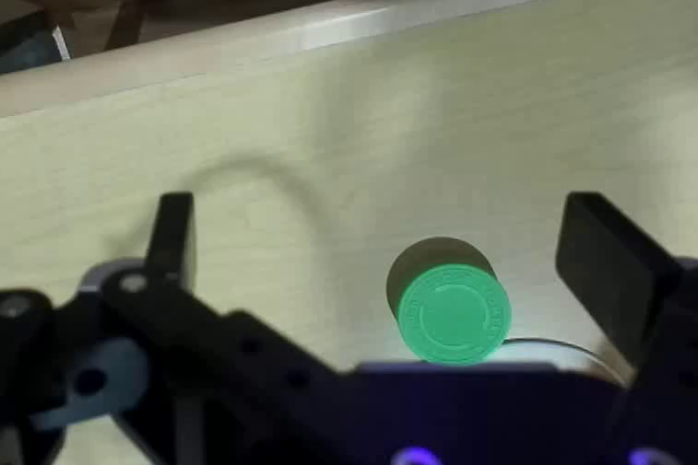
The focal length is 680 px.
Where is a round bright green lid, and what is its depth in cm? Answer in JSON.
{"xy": [454, 303], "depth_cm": 41.5}
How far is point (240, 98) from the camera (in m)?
0.431
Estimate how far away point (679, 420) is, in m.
0.076
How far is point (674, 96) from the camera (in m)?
0.407
